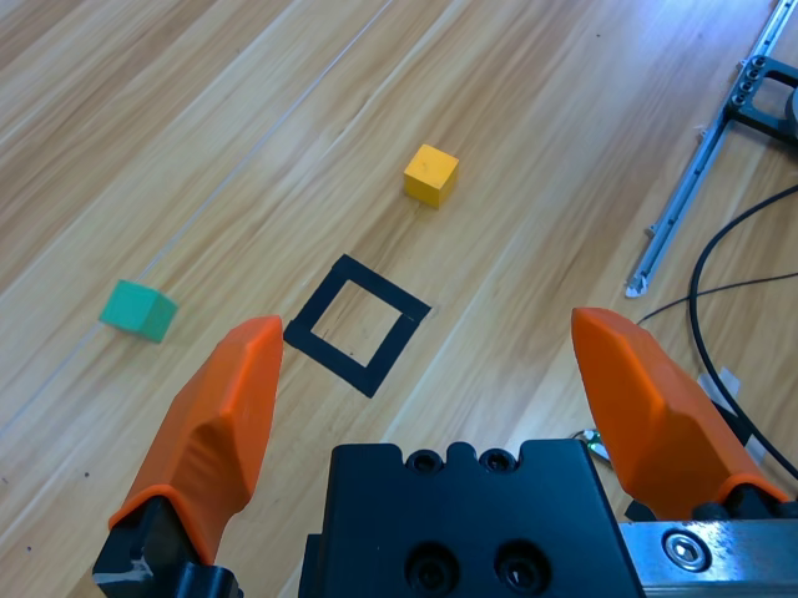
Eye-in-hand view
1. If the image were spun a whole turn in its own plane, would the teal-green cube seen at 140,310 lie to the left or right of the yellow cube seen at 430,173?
left
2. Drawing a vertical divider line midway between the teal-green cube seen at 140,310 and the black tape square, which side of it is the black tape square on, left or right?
right
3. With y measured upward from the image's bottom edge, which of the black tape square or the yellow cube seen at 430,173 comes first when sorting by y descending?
the yellow cube
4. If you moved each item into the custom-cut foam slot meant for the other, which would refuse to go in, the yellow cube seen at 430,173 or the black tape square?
the black tape square
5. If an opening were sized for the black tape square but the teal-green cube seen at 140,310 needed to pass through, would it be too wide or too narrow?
too wide
